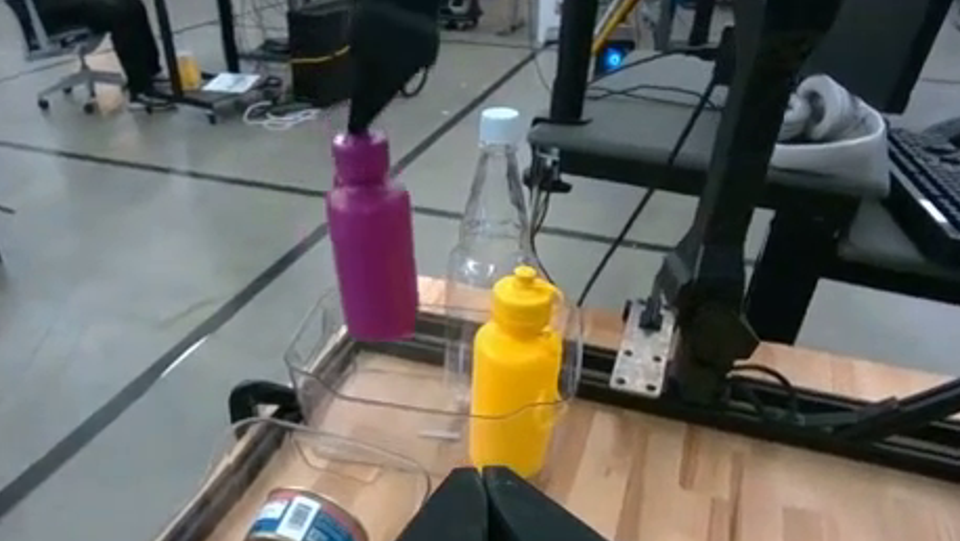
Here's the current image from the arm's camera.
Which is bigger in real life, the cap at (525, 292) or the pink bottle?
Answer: the pink bottle
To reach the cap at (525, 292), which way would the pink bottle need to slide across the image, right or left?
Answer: right
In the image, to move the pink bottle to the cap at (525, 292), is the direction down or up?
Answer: down
